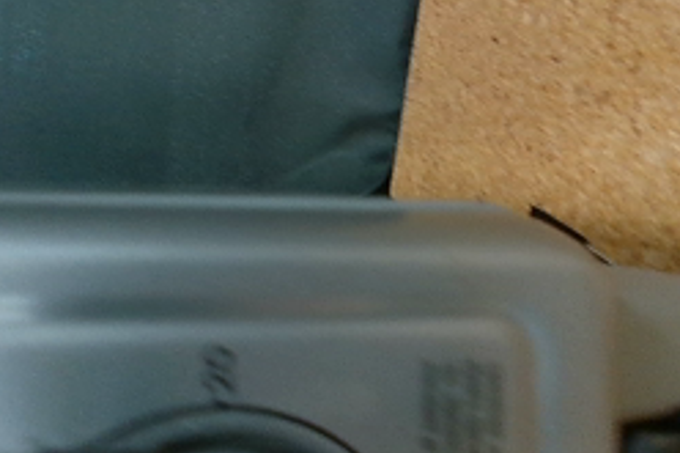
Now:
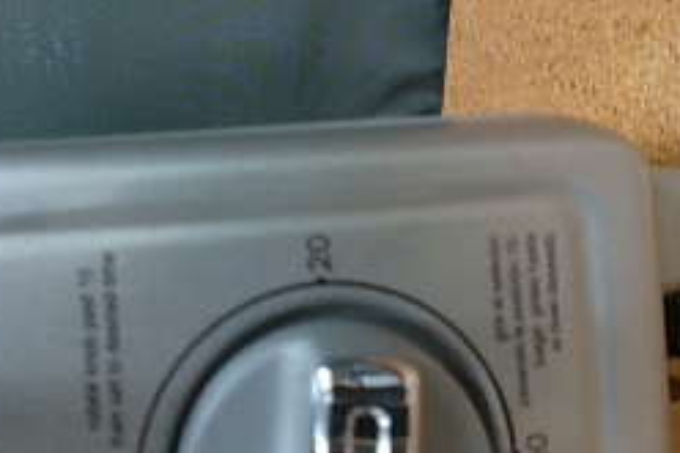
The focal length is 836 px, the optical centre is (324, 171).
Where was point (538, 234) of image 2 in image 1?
[481, 363]
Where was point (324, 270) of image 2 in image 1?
[226, 391]
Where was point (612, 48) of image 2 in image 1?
[572, 114]
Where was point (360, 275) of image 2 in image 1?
[267, 400]
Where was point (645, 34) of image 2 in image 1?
[606, 104]
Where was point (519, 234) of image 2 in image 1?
[458, 361]
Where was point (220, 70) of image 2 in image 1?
[168, 90]
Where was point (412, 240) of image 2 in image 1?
[333, 360]
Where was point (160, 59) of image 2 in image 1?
[104, 73]
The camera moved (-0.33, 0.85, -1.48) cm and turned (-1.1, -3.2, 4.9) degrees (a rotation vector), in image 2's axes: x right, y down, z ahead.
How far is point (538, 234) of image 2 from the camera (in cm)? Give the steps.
Match in image 1: (481, 363)
Lens distortion: small
Without the rotation = (481, 363) rotated by (1.1, 3.2, -4.9) degrees = (544, 332)
Shift in y = 332 - 234 = 98 px
Pixels from centre = 332 - 171 = 161 px
Depth = (focal length * move down - pixels from centre * move ahead) / shift = (836 * 0.85 - 161 * (-1.48)) / 98 = (710.6 - (-238.28)) / 98 = 948.88 / 98 = 9.7 cm
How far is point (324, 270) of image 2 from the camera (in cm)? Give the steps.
Match in image 1: (226, 391)
Lens distortion: small
Without the rotation = (226, 391) rotated by (1.1, 3.2, -4.9) degrees = (292, 379)
Shift in y = 379 - 270 = 109 px
Pixels from centre = 379 - 171 = 208 px
Depth = (focal length * move down - pixels from centre * move ahead) / shift = (836 * 0.85 - 208 * (-1.48)) / 109 = (710.6 - (-307.84)) / 109 = 1018.44 / 109 = 9.3 cm
